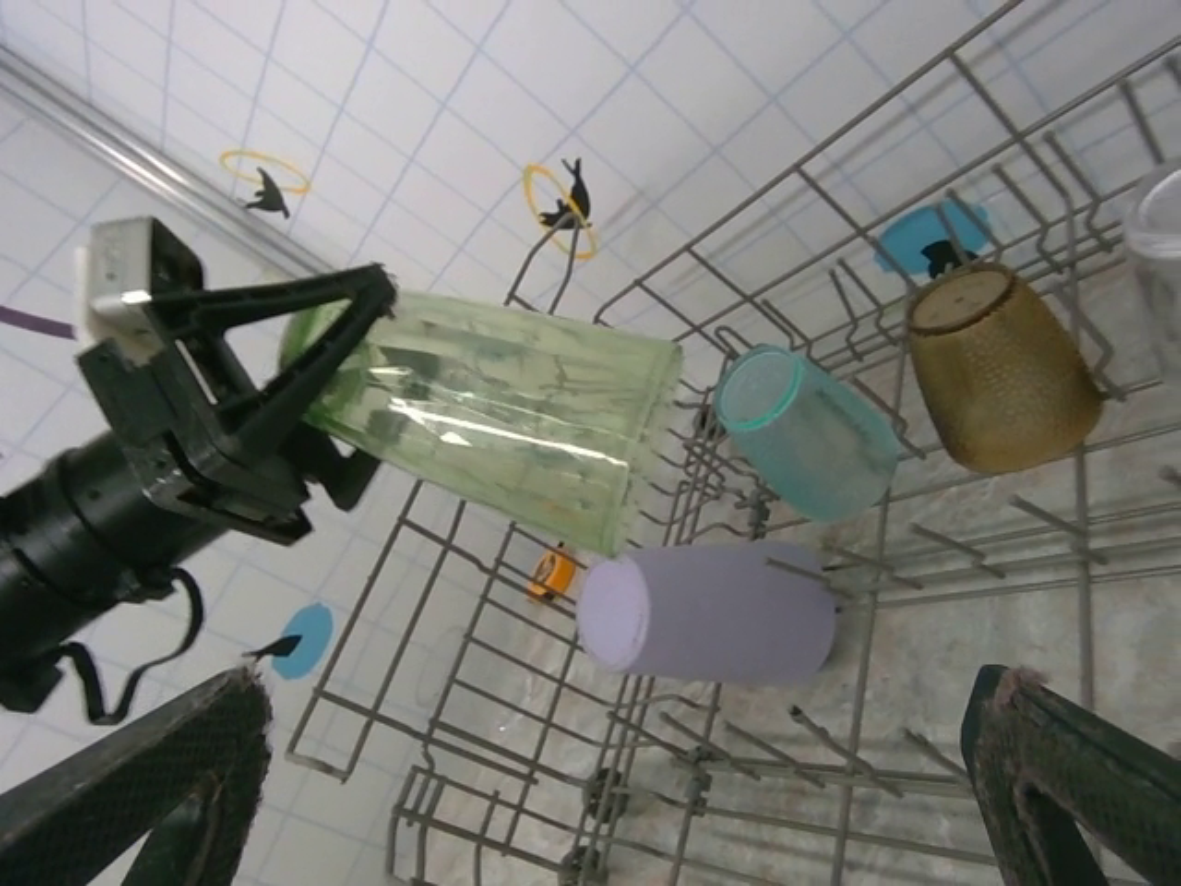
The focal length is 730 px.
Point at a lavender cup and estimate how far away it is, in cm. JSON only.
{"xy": [711, 613], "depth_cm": 36.1}
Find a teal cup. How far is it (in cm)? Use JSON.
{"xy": [803, 434], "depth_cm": 38.6}
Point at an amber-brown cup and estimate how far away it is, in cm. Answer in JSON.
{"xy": [997, 370], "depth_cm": 31.2}
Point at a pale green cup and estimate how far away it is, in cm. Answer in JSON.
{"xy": [489, 416], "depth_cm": 23.4}
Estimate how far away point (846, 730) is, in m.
0.403
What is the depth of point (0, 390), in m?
0.690
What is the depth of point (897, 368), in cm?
53.0
